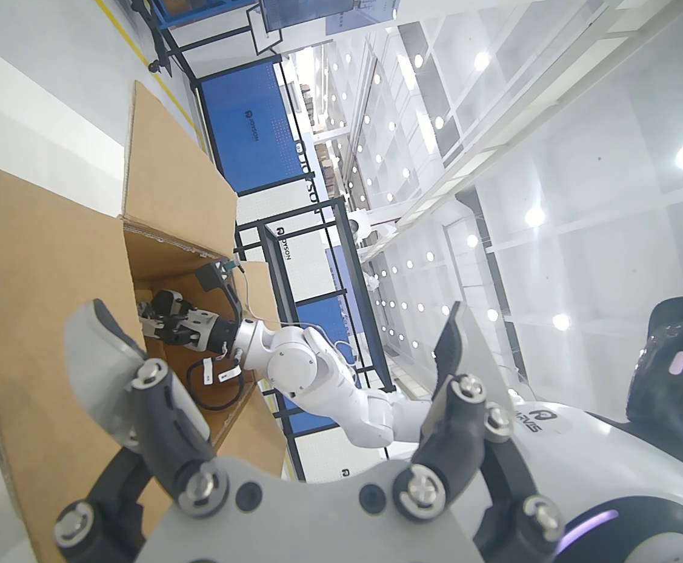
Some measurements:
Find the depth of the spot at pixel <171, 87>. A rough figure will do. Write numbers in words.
Nine feet
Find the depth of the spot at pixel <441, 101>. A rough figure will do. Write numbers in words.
Sixteen feet
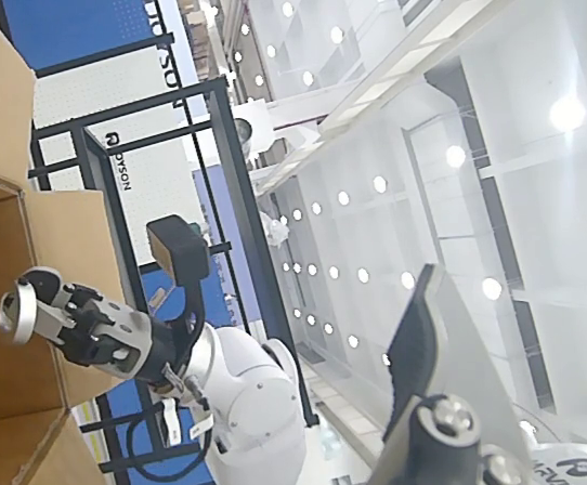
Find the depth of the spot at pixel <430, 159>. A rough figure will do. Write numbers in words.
Nineteen feet
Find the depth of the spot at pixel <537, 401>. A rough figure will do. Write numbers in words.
Eighteen feet
